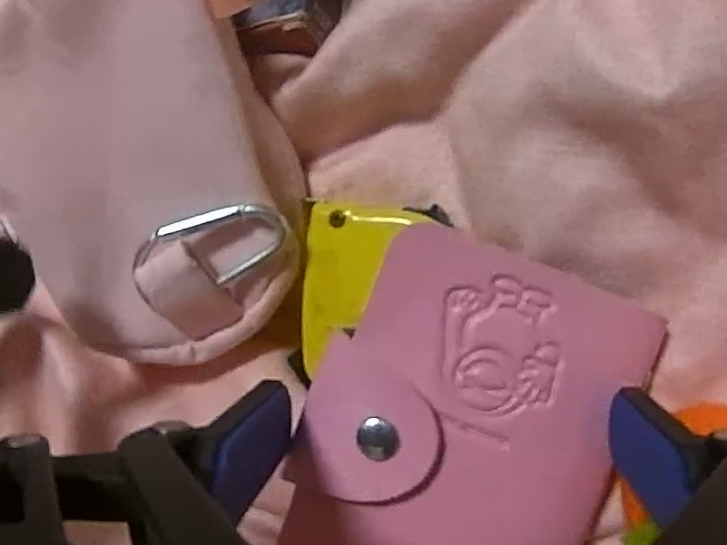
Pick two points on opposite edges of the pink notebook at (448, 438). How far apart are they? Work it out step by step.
Actual size ≈ 6.4 cm
Edge pixels: (311, 387), (604, 497)
Size in pixels = √((604 - 311)² + (497 - 387)²) = 313 px
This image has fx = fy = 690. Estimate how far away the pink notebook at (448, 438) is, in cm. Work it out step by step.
Depth = focal length · actual size / size in pixels = 690 · 6.4 / 313 = 14.1 cm
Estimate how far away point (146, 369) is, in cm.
18.5
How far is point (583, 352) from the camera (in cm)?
13.9
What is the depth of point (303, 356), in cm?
19.0
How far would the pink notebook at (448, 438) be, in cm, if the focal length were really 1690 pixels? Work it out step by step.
Depth = focal length · actual size / size in pixels = 1690 · 6.4 / 313 = 34.6 cm
